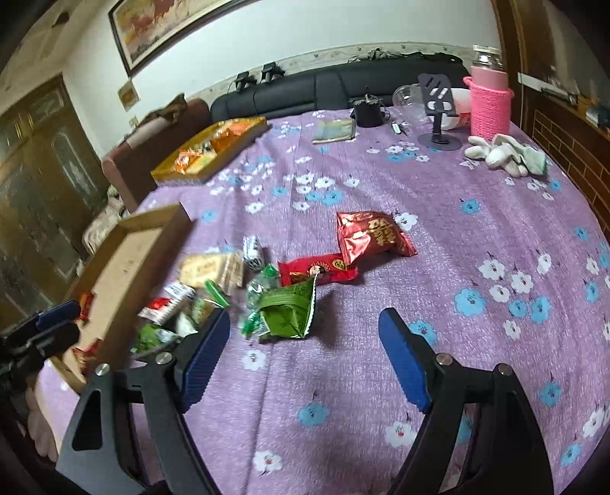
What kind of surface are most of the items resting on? They are on a table covered with a purple cloth that has white and blue flowers on it.
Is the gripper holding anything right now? No, its jaws are open and nothing is held between them.
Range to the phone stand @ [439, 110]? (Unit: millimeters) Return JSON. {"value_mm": 286}
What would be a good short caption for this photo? An open two-jaw gripper faces a pile of wrapped snacks on a flowery tabletop, with trays at the side.
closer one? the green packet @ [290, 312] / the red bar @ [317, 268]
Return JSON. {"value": "green packet"}
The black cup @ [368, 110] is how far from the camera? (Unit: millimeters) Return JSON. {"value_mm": 404}
